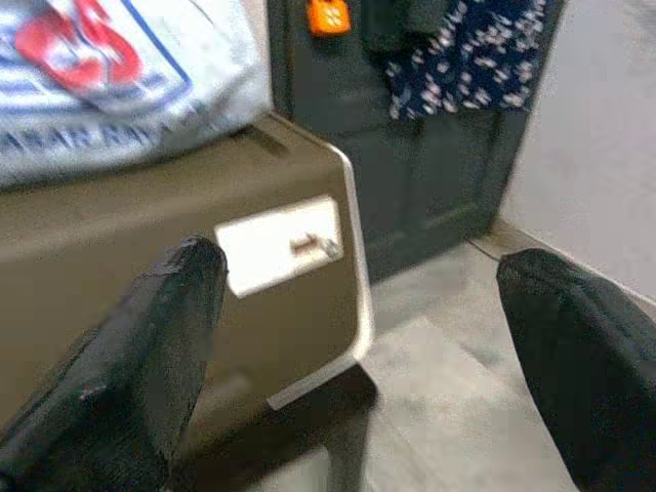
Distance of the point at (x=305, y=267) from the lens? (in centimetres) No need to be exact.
35 cm

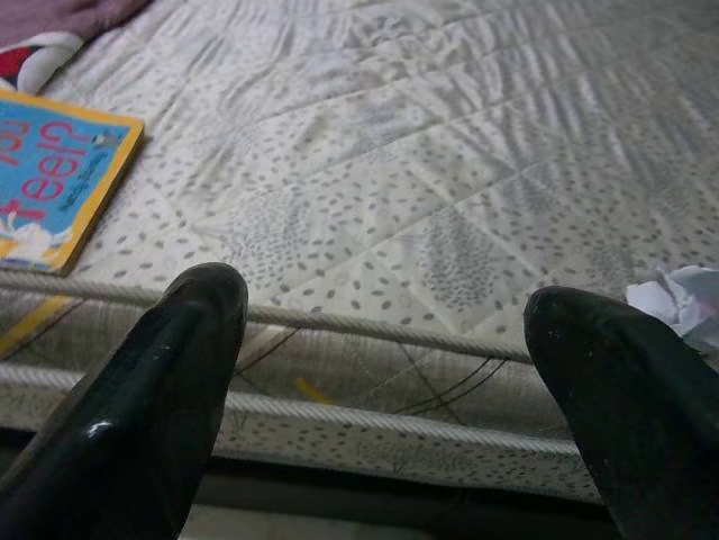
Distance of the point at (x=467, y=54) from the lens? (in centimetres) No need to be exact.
63 cm

